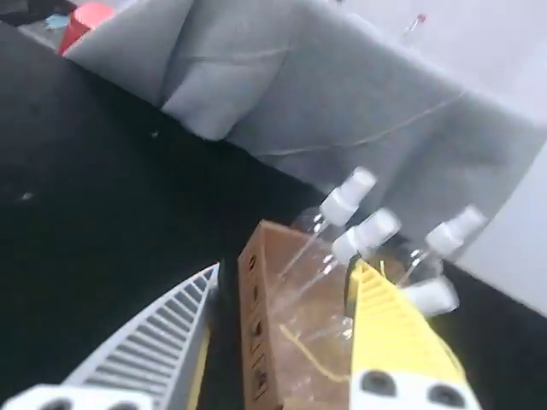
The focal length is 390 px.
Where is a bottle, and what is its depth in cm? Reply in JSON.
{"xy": [338, 207], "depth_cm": 27.4}
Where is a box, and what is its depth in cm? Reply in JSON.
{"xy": [295, 345], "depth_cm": 31.9}
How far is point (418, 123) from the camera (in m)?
0.43
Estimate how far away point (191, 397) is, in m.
0.09
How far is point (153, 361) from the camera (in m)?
0.08
